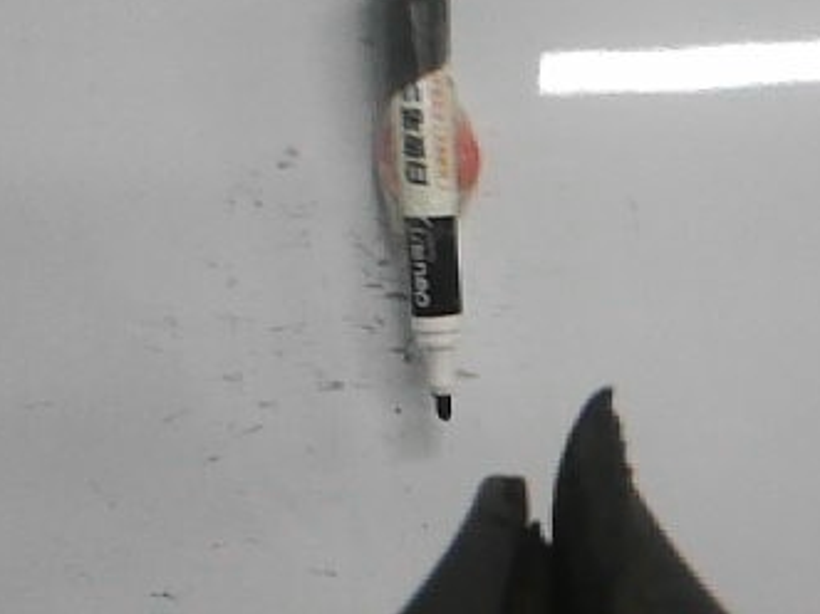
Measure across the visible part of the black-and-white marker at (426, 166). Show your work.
Physical span ≈ 2.8 cm
Edge pixels: (381, 171), (479, 161)
Span in pixels = √((479 − 381)² + (171 − 161)²) = 99 px
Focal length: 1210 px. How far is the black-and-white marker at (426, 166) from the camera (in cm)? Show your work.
Depth = focal length × physical span / span in pixels = 1210 × 2.8 / 99 = 34.2 cm
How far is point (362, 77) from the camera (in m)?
0.351
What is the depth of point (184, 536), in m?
0.363
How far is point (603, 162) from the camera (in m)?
0.360
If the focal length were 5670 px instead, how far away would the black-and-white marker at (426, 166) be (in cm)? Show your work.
Depth = focal length × physical span / span in pixels = 5670 × 2.8 / 99 = 160.4 cm
